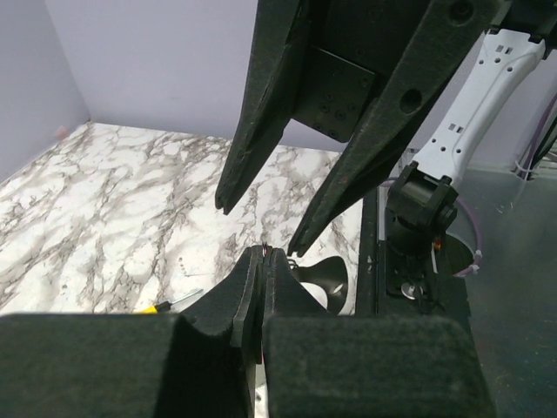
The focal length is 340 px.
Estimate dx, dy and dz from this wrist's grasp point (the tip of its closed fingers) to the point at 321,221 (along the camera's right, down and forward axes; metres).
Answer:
(0.024, -0.015, 0.002)

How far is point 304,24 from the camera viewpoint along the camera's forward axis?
0.14 metres

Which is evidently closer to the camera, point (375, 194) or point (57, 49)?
point (375, 194)

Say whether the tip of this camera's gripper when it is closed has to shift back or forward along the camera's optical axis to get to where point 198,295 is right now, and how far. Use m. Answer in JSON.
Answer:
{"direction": "forward", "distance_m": 0.336}

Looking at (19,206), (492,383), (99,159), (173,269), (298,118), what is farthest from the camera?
(99,159)

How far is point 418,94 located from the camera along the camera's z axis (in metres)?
0.13

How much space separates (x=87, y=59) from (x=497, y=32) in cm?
82.4

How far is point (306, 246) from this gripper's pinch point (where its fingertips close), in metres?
0.02

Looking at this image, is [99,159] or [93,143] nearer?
[99,159]

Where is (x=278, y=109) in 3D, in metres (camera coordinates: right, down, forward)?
(-0.001, -0.051, 0.167)

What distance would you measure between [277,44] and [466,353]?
137 mm

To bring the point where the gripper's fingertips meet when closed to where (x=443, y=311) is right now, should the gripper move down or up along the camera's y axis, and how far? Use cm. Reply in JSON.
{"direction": "down", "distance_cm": 11.7}

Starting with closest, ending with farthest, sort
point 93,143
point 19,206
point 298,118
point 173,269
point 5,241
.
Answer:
point 298,118 → point 173,269 → point 5,241 → point 19,206 → point 93,143

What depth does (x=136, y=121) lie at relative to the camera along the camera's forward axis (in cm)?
87.4

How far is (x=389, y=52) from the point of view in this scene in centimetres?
14.5

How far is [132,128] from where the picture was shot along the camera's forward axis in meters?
0.84

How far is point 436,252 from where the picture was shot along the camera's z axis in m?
0.56

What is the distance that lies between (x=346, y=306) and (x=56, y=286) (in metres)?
0.42

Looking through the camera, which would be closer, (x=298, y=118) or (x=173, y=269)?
(x=298, y=118)

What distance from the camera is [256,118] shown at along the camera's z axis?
14.9 cm

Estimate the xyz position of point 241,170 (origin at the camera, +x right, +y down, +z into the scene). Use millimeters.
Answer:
(-18, -20, 158)

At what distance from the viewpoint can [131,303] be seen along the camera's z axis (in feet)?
1.56

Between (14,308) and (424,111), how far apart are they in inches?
22.36

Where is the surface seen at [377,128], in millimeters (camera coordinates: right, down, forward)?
(39, -34, 138)

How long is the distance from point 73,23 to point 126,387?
941mm

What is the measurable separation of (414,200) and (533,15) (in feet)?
0.81

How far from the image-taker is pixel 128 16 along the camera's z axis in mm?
707
